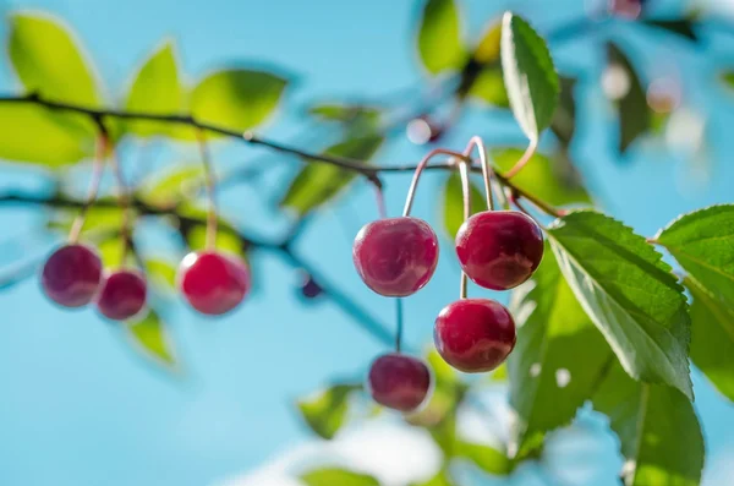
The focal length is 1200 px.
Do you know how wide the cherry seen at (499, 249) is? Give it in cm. 1.8
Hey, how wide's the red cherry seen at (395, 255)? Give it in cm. 1.9
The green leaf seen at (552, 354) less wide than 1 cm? No
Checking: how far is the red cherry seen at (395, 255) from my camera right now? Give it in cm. 26.6
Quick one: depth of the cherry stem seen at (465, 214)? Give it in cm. 27.1
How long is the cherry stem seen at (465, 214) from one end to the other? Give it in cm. 3.1
